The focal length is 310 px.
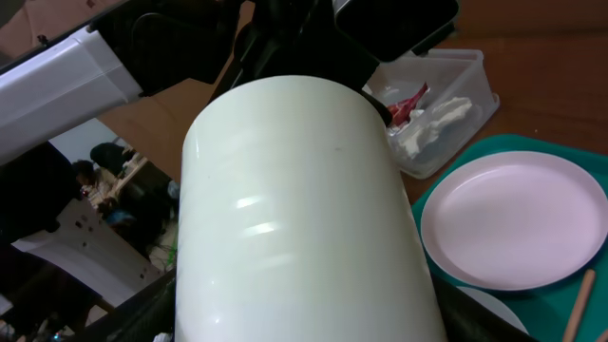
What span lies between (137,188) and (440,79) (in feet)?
8.520

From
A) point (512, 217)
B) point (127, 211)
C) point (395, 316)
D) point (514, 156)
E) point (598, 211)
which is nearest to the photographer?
point (395, 316)

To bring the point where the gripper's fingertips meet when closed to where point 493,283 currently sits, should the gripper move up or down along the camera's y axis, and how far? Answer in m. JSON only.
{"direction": "down", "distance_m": 0.084}

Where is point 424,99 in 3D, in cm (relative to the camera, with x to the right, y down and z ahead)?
(24.0, -13.8, 60.1)

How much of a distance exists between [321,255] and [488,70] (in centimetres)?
63.6

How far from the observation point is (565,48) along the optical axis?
478 mm

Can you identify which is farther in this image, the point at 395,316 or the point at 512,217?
the point at 512,217

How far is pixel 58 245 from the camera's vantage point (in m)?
0.325

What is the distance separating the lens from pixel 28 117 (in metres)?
0.234

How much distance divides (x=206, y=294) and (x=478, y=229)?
0.391m

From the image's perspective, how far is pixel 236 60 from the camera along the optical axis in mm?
158

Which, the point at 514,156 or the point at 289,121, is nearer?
the point at 289,121

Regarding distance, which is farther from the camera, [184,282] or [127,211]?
[127,211]

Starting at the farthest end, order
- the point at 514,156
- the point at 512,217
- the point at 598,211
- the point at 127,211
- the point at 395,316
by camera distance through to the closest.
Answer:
the point at 127,211 → the point at 514,156 → the point at 512,217 → the point at 598,211 → the point at 395,316

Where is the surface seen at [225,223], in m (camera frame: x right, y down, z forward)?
(-0.017, 0.012, 0.070)

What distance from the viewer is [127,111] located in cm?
78.9

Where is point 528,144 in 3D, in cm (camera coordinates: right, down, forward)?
(29.7, -3.3, 39.9)

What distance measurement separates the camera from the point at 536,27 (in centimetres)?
53.3

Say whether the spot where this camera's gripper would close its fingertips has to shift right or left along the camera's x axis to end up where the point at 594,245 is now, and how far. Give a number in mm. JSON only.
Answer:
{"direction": "right", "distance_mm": 270}

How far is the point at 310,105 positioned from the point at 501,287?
33.1 centimetres

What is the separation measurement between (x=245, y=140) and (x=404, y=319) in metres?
0.053

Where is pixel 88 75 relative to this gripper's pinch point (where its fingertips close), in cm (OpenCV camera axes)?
(-14.9, -10.1, 11.9)

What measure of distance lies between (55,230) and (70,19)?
0.600m

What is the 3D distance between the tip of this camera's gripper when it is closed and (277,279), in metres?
0.037

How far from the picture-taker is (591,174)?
13.24 inches

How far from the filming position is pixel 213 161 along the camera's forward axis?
8.0cm

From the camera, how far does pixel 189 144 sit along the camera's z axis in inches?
3.62
